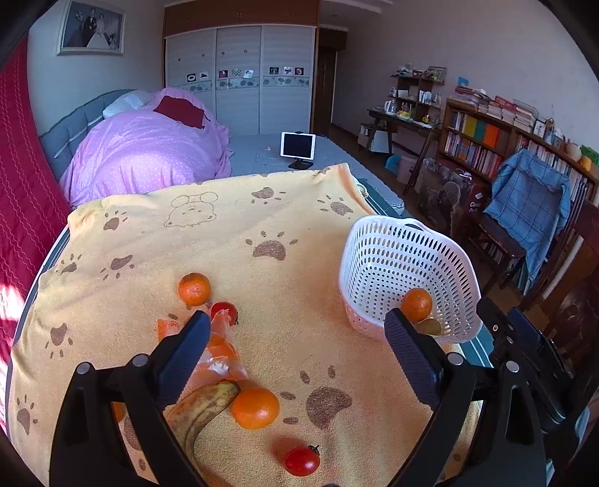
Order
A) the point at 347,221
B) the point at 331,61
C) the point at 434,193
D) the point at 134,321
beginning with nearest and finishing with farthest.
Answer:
the point at 134,321 → the point at 347,221 → the point at 434,193 → the point at 331,61

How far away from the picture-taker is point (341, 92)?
4.212m

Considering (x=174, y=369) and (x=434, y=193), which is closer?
(x=174, y=369)

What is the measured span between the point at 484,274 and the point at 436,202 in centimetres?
73.6

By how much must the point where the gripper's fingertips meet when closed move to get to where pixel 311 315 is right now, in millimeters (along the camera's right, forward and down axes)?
(16, 124, 44)

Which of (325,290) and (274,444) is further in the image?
(325,290)

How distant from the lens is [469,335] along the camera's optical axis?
16.3cm

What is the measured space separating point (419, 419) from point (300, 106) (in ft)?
12.879

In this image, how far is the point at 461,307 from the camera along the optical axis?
0.214m

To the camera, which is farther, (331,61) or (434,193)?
(331,61)

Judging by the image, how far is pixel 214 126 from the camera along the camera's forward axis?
173.2 centimetres

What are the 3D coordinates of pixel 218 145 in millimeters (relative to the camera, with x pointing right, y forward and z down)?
(-593, 1540, -765)

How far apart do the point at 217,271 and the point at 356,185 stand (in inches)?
13.14

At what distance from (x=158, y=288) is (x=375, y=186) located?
1.343 meters

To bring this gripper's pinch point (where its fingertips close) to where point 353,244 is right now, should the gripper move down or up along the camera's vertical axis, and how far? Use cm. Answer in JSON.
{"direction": "up", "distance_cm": 3.8}

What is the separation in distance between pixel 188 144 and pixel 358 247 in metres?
1.114

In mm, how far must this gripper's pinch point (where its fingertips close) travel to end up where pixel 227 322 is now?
111

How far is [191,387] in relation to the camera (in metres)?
0.162

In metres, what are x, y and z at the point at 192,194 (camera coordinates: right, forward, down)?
(-0.213, 0.428, -0.106)

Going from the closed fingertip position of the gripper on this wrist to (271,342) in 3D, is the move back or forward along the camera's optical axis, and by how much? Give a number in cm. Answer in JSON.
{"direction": "forward", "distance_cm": 9.8}

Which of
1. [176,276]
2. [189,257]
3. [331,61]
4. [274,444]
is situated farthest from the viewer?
[331,61]

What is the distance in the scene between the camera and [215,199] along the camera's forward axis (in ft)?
1.388

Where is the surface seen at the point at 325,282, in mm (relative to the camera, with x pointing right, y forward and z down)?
(35, 291, 45)

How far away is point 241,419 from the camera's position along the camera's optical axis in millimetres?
145

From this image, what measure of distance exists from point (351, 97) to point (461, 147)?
2.979m

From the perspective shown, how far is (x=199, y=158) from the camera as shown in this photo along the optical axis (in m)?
1.046

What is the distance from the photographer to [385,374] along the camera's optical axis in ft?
0.664
